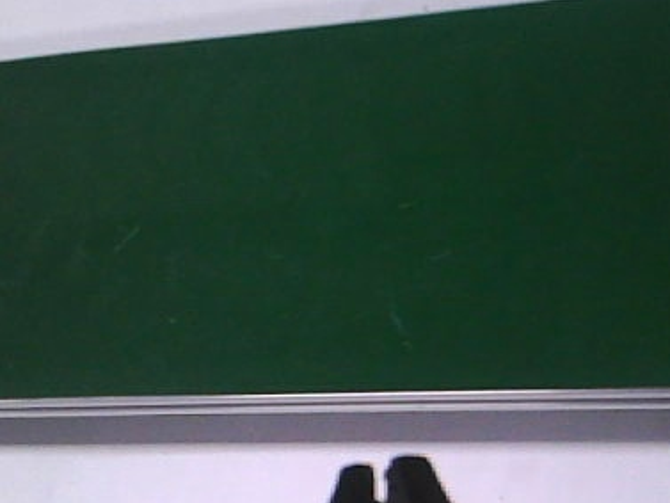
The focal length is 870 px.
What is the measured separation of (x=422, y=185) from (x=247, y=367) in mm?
86

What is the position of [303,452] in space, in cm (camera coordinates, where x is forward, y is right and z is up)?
(34.7, -1.3, -8.0)

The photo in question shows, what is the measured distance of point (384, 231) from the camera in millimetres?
298

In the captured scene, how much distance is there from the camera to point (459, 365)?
0.889 feet

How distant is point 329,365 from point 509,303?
0.061 meters

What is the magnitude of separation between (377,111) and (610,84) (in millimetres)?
81

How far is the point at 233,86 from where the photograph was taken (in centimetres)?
34.1

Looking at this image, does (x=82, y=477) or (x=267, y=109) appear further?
(x=82, y=477)

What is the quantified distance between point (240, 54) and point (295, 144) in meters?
0.050

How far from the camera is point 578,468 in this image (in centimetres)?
31.4

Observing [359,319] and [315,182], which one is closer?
[359,319]

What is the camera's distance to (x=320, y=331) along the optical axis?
289mm

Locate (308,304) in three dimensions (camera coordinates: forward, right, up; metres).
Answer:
(0.294, -0.009, -0.018)

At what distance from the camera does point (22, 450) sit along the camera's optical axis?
379 mm

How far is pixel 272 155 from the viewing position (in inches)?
12.72

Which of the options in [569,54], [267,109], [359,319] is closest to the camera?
[359,319]

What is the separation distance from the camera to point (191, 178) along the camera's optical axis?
329 millimetres

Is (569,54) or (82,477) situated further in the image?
(82,477)

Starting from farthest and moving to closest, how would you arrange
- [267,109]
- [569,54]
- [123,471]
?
[123,471] → [267,109] → [569,54]

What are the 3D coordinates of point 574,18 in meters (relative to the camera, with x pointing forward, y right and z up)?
(0.313, 0.085, 0.083)

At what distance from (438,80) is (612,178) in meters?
0.074

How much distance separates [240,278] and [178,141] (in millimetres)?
66

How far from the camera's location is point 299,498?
0.339m
